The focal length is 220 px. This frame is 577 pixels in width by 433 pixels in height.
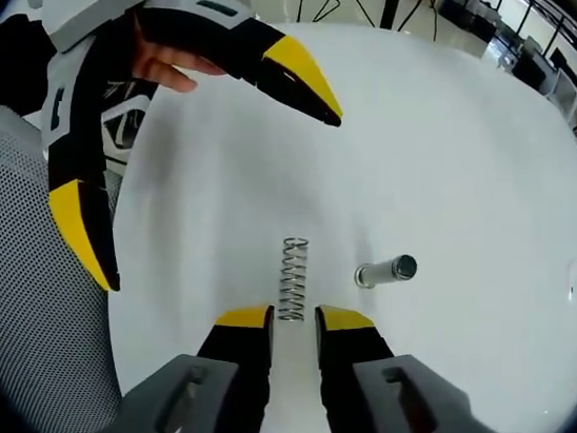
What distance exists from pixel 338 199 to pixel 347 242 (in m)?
0.032

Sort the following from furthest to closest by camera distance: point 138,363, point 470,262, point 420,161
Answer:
point 420,161
point 470,262
point 138,363

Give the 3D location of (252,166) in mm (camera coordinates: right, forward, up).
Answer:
(-28, 170, 39)

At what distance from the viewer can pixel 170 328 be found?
12.4 centimetres

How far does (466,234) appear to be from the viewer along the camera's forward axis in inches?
5.75

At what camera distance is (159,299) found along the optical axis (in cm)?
13.2

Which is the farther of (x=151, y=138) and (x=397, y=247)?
(x=151, y=138)

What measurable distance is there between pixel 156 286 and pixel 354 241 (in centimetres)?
14.4

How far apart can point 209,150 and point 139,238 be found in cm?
9.4

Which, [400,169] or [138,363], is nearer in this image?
[138,363]

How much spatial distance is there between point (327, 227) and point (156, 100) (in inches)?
9.83

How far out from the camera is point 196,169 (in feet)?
0.559

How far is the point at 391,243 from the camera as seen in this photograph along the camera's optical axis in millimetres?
145

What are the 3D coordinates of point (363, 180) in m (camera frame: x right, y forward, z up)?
(0.058, 0.164, 0.028)

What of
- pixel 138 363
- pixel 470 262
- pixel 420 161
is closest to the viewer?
pixel 138 363

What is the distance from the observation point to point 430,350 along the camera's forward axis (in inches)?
4.49

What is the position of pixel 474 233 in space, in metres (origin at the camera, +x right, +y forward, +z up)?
(0.164, 0.146, -0.014)

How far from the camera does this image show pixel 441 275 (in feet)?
0.442

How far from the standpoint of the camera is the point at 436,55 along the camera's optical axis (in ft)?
0.826

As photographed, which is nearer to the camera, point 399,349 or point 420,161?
point 399,349

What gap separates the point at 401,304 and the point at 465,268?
70 mm

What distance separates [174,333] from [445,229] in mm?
218

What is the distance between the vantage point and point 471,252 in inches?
5.52
